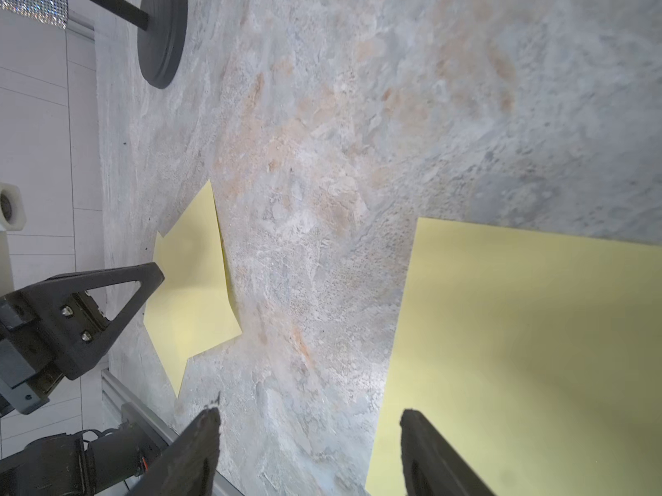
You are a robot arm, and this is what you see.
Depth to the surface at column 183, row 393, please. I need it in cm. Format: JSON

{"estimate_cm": 31.3}

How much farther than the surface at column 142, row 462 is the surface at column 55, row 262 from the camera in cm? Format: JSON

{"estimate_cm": 20.2}

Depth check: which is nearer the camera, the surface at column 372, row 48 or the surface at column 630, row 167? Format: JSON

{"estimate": "surface at column 630, row 167"}

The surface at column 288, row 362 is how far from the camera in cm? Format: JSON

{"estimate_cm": 19.8}

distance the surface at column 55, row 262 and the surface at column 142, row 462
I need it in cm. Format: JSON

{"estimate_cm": 46.8}

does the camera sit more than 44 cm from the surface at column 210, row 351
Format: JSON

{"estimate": false}

